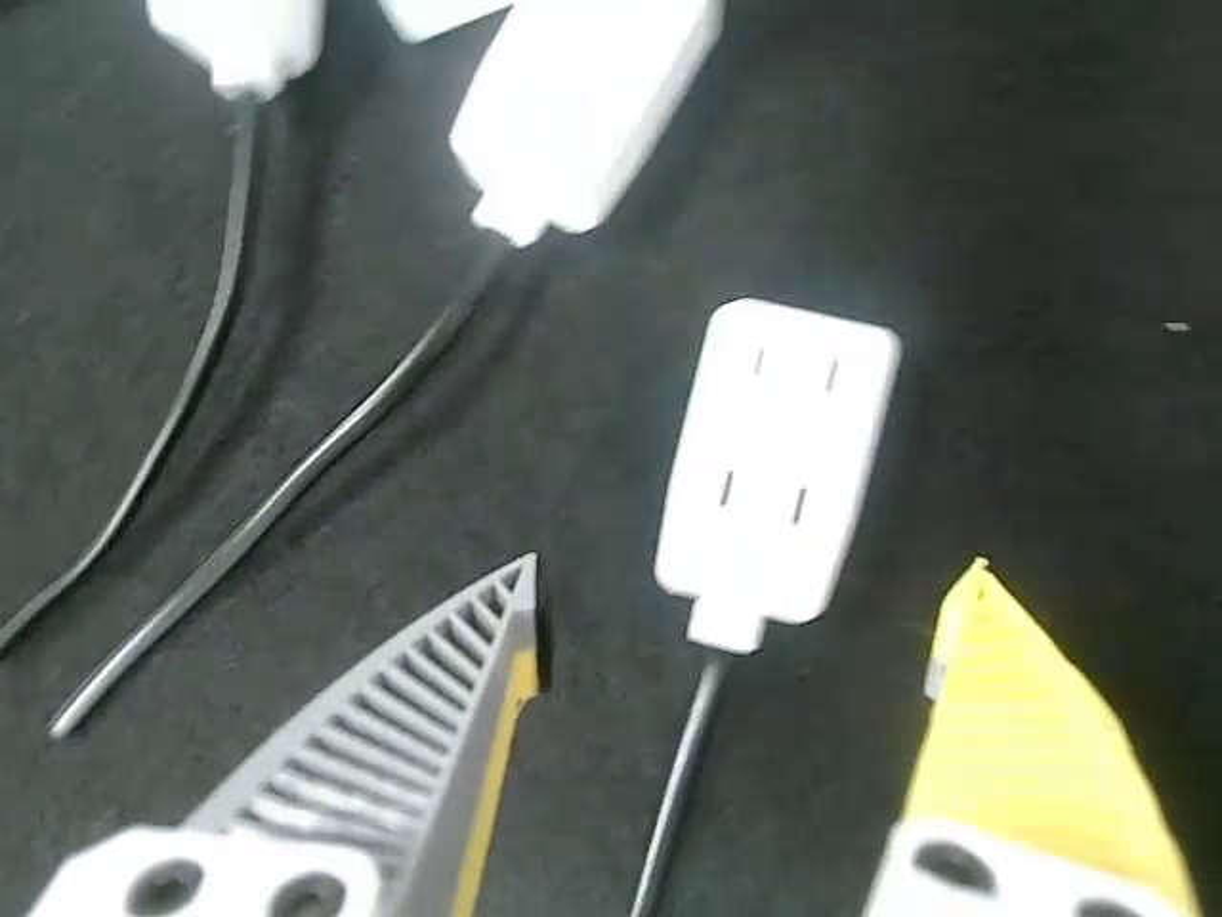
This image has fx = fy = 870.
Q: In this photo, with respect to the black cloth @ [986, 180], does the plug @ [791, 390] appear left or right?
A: Left
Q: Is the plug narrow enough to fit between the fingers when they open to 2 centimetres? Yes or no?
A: No
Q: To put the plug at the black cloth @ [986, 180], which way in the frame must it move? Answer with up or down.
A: Up
